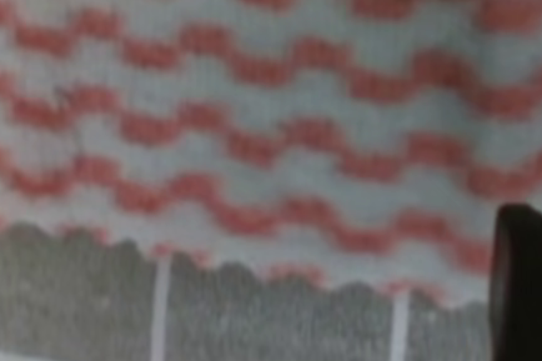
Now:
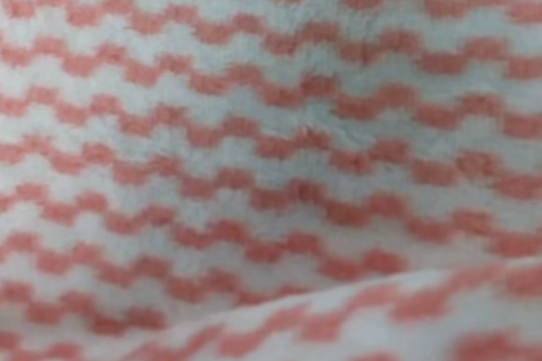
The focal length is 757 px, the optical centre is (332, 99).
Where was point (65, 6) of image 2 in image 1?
out of view
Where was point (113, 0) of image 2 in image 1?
out of view
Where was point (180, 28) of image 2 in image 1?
out of view
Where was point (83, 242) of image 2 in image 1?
out of view
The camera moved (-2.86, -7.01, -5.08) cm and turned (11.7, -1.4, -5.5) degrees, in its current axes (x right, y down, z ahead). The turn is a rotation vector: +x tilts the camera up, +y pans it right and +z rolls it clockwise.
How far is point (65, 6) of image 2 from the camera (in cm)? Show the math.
In image 1: out of view, so can't triangulate
Depth by eye ≈ 23.3 cm
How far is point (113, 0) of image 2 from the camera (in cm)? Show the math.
In image 1: out of view, so can't triangulate
Depth by eye ≈ 22.9 cm
